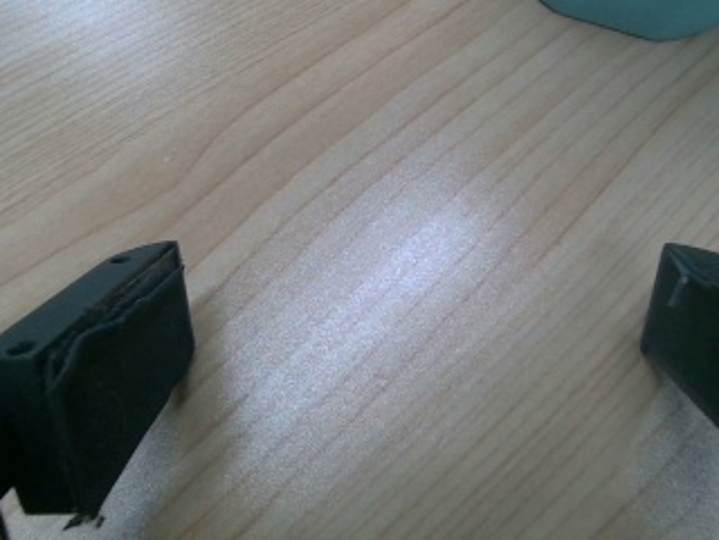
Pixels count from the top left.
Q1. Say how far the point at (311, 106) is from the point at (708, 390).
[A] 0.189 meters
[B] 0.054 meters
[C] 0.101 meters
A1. [C] 0.101 meters

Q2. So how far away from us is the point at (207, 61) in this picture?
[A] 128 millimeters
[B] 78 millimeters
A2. [A] 128 millimeters

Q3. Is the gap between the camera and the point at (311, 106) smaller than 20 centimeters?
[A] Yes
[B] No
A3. [A] Yes

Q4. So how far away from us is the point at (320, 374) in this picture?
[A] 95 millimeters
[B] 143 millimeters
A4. [A] 95 millimeters

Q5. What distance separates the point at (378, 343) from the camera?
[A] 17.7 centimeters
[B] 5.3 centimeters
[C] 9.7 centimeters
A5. [C] 9.7 centimeters

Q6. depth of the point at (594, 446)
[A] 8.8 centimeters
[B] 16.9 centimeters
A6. [A] 8.8 centimeters

